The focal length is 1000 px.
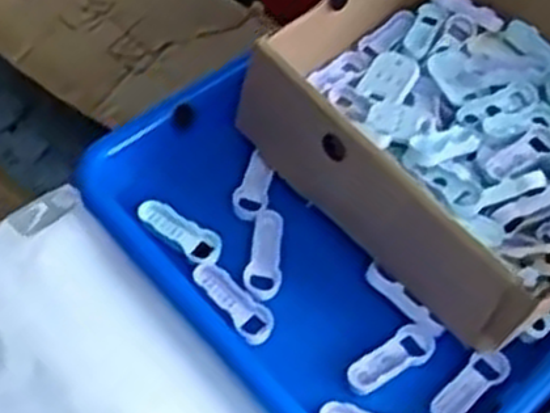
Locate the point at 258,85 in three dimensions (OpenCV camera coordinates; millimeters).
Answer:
(-9, -67, 559)

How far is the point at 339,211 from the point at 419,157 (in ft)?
0.18

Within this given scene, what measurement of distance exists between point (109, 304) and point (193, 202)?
0.254 ft

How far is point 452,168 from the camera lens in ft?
1.91

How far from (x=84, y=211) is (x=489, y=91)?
0.26m

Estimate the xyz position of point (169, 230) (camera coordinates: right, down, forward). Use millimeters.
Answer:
(-58, 13, 556)

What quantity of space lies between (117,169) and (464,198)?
0.19 meters

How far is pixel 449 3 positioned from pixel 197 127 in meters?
0.20

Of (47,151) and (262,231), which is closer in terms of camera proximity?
(262,231)

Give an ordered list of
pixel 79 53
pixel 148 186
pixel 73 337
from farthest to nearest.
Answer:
pixel 79 53
pixel 148 186
pixel 73 337

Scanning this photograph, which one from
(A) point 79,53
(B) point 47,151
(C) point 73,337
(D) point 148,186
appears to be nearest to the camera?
(C) point 73,337

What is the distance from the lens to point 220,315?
519 mm

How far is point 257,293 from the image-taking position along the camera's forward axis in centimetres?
54.1

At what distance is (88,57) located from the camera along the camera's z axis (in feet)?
3.17

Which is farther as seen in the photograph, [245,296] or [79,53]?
[79,53]

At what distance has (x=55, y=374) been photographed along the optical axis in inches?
19.62

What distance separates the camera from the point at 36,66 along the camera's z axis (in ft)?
3.14

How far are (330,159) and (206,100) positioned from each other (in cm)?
9.1

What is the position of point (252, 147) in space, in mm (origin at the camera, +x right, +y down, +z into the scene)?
(-13, -35, 591)

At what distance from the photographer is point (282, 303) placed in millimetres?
547

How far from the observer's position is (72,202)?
549mm

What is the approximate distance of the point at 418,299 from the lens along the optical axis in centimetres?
54.3

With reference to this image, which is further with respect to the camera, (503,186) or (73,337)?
(503,186)
